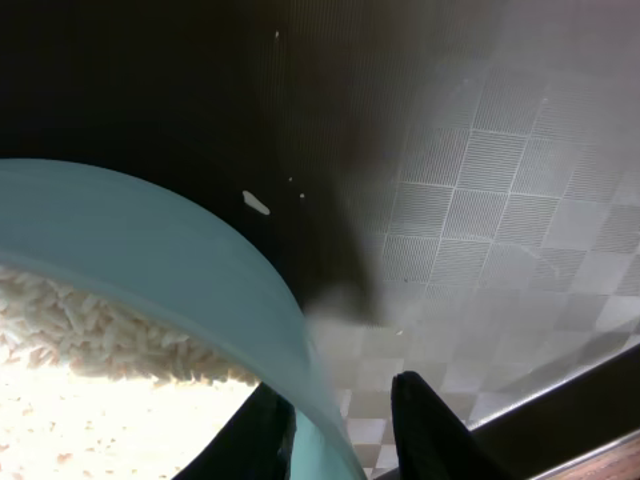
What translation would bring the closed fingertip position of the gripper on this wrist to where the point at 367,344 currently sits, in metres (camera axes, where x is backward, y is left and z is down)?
(-0.017, -0.008, -0.007)

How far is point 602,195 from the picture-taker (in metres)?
0.09

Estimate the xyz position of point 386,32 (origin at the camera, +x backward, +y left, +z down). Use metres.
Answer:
(-0.075, -0.012, -0.036)

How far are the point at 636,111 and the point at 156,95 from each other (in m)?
0.09

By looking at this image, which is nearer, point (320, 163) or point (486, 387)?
point (320, 163)

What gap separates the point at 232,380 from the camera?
99 millimetres

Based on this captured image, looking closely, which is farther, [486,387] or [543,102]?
[486,387]

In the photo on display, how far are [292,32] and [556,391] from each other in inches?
4.66

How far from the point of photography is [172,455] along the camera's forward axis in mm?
111

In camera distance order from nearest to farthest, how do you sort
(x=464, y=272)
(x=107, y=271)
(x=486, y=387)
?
(x=107, y=271), (x=464, y=272), (x=486, y=387)

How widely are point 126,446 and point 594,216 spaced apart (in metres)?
0.12

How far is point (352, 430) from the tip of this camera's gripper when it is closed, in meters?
0.04

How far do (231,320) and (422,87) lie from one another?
0.05 metres

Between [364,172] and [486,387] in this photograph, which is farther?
[486,387]

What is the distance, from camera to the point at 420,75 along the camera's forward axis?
7.9 centimetres

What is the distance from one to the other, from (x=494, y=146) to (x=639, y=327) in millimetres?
72

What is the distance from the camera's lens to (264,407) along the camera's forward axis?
0.07 m

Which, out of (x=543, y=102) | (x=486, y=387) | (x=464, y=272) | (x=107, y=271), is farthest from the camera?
(x=486, y=387)

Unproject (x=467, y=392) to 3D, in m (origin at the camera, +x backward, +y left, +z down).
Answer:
(-0.123, -0.043, 0.044)

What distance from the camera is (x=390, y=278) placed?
0.10 metres

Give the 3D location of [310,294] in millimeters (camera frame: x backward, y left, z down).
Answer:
(-103, 2, 13)

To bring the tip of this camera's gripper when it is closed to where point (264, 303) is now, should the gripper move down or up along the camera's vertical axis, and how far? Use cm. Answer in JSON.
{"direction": "up", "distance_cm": 2.3}

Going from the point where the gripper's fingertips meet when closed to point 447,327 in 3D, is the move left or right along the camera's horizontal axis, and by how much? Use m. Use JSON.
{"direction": "right", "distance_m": 0.029}

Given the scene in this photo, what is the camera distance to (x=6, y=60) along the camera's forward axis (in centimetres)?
7.7

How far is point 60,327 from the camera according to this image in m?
0.09

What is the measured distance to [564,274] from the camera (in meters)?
0.10

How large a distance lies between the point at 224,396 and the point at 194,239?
0.05 m
